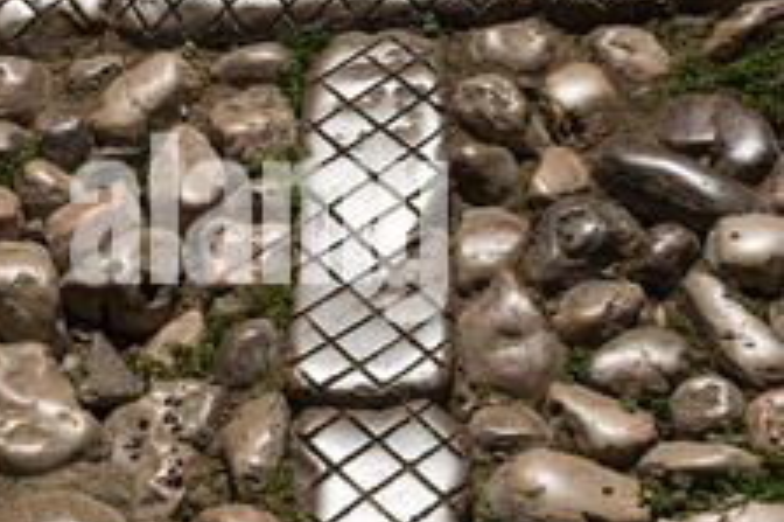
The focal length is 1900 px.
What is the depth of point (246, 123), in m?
2.900
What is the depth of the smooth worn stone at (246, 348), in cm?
260.5
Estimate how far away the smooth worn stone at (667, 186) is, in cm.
275.2
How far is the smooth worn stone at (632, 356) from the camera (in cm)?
255.5
